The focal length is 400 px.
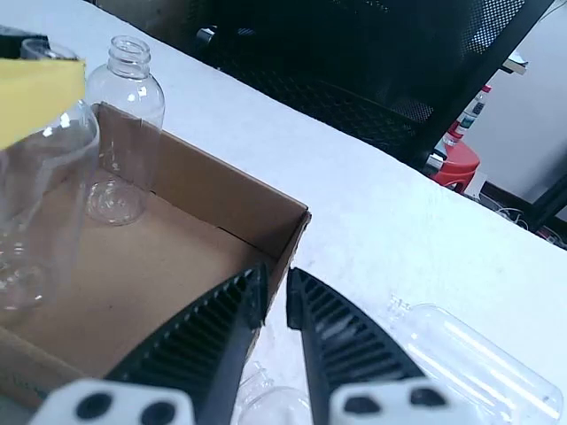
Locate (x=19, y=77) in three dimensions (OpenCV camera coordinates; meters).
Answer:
(-0.069, -0.034, 0.107)

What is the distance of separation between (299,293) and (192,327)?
0.032 metres

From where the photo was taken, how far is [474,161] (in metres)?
1.015

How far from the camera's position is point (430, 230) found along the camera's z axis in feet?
1.237

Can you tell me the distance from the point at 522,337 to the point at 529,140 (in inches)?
44.19

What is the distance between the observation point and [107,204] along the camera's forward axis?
25.1 centimetres

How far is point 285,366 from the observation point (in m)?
0.229

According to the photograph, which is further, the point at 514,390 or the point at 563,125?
the point at 563,125

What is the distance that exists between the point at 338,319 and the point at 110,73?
0.167 metres

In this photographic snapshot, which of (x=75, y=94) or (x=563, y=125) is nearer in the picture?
(x=75, y=94)

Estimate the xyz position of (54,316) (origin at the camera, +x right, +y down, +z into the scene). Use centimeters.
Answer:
(-11.4, 5.6, 20.6)

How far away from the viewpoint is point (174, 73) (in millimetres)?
432

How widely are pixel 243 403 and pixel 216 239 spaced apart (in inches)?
4.25

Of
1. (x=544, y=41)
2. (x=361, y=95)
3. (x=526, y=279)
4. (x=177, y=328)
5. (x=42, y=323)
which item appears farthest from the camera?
(x=544, y=41)

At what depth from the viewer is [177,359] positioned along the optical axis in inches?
3.41

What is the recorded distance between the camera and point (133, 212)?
0.262m

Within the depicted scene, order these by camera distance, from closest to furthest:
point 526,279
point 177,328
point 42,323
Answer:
point 177,328 → point 42,323 → point 526,279

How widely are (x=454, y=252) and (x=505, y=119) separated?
1.052m

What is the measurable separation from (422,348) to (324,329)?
20.6 cm

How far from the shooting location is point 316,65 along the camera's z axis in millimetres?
601

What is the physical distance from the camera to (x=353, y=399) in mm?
72

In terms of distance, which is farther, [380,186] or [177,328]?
[380,186]

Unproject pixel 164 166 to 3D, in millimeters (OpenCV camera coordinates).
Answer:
(-76, -27, 267)
